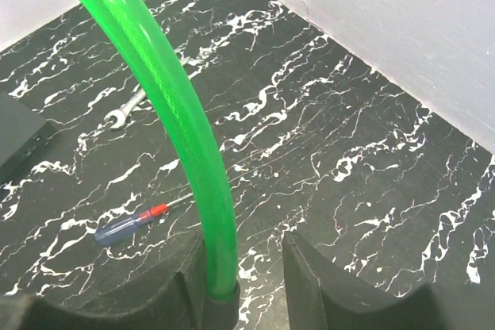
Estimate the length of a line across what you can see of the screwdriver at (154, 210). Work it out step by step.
Physical span: about 13.3 cm
Edges: (96, 241), (186, 194)
Span in the image = sqrt((186 - 96)^2 + (241 - 194)^2) = 102 px
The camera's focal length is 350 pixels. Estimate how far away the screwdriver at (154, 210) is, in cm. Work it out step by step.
Depth = focal length * physical span / span in the image = 350 * 13.3 / 102 = 45.6 cm
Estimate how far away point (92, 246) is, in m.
0.46
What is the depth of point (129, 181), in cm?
49.8
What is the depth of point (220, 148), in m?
0.52
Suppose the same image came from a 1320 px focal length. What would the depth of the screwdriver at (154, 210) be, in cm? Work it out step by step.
Depth = focal length * physical span / span in the image = 1320 * 13.3 / 102 = 172.1 cm
